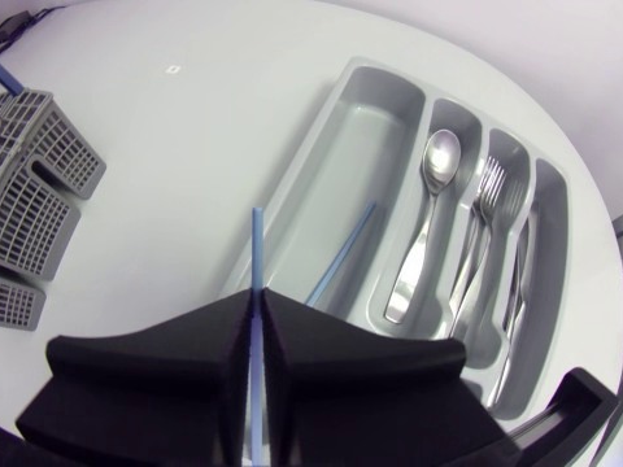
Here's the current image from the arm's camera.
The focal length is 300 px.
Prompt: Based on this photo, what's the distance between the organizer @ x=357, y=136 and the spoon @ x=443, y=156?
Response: 0.091 m

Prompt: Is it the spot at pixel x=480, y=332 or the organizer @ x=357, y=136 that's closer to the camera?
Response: the spot at pixel x=480, y=332

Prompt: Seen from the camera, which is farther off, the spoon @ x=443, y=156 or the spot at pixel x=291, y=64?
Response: the spot at pixel x=291, y=64

